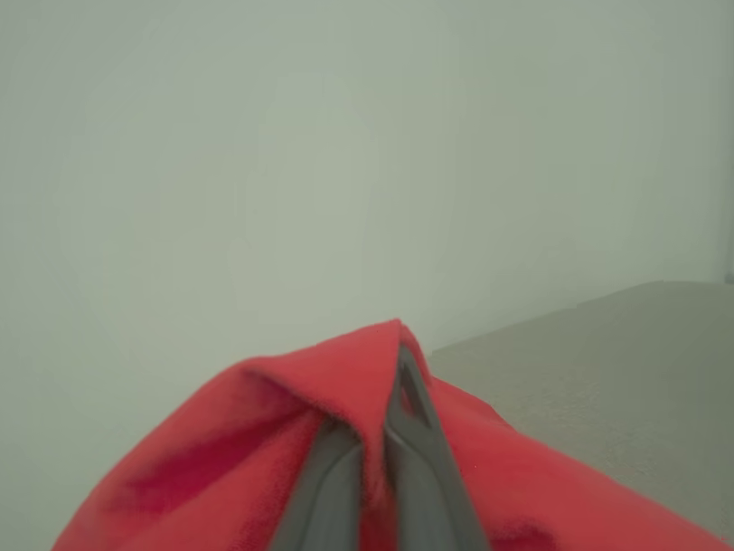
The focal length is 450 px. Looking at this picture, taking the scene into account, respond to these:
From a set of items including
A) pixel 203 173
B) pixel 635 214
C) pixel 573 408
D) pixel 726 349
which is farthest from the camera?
pixel 635 214

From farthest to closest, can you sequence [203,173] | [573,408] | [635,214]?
[635,214]
[203,173]
[573,408]

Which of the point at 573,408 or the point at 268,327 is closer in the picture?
the point at 573,408

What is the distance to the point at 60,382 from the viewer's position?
65.9cm

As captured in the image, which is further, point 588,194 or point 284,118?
point 588,194

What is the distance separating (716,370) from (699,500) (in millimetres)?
267

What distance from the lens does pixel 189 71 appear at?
2.276 feet

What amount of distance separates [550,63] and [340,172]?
59.0cm

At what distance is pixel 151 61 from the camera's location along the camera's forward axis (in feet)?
2.197

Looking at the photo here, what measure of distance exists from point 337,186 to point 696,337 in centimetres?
62.9

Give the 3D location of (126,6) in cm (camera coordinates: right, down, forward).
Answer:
(-33.9, -37.5, 65.1)

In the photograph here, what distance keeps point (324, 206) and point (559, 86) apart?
0.660m

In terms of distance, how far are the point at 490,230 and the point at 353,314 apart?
388 millimetres

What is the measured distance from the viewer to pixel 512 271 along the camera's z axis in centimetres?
108.8

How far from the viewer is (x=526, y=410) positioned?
1.635 ft

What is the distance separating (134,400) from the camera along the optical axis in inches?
28.08

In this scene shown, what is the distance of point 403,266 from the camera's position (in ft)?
3.045

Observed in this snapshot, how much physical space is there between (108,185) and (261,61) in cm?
30.6

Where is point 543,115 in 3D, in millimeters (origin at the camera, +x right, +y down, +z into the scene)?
(405, -368, 1057)

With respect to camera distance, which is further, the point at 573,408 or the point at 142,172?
the point at 142,172

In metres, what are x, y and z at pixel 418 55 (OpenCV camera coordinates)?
(0.093, -0.411, 0.876)

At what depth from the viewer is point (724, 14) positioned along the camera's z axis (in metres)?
1.031

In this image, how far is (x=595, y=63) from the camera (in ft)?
3.602
